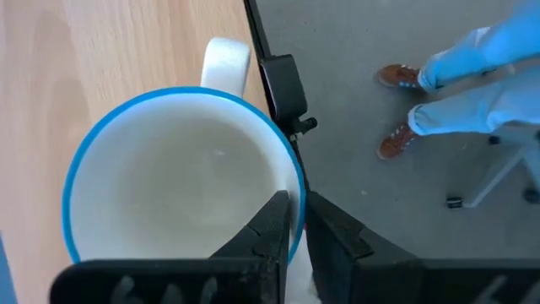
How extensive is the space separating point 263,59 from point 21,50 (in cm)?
16.5

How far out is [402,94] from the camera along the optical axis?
1.167 metres

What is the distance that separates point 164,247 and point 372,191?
1140 mm

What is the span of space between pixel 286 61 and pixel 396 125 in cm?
109.6

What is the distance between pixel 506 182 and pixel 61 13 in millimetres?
1628

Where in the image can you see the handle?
(226, 61)

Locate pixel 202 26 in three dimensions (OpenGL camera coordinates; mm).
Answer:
(-50, 92, -196)

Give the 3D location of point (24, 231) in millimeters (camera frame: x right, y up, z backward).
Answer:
(-165, -51, -180)

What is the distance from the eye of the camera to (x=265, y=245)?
0.064m

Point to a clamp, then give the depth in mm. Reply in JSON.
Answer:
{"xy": [283, 80], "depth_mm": 198}

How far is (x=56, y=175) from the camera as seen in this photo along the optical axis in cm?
18.3

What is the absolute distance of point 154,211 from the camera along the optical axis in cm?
11.8

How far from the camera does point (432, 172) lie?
1.186 m

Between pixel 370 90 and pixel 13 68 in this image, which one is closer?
pixel 13 68

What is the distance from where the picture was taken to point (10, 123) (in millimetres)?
183

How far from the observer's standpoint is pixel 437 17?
119.4cm

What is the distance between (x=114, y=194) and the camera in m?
0.106

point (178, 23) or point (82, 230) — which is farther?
point (178, 23)

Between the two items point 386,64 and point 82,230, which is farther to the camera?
point 386,64
